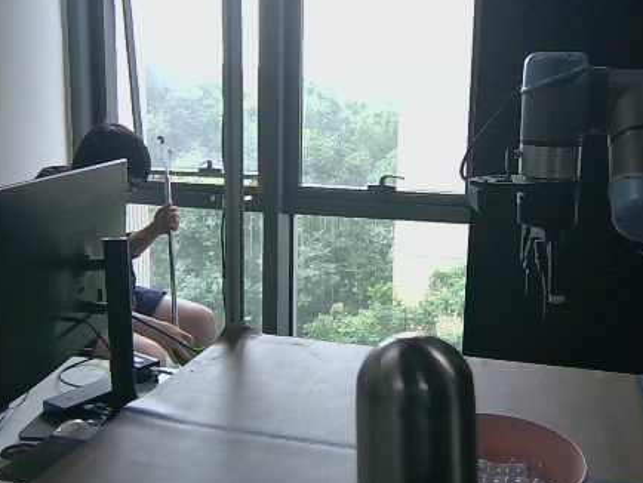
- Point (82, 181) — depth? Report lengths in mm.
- 1233 millimetres
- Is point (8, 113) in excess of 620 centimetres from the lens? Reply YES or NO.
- NO
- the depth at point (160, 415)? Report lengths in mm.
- 1078 millimetres
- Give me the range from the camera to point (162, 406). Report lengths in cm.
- 111.1 centimetres
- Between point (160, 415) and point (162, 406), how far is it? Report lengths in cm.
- 3.4 centimetres
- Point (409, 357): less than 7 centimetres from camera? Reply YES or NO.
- NO
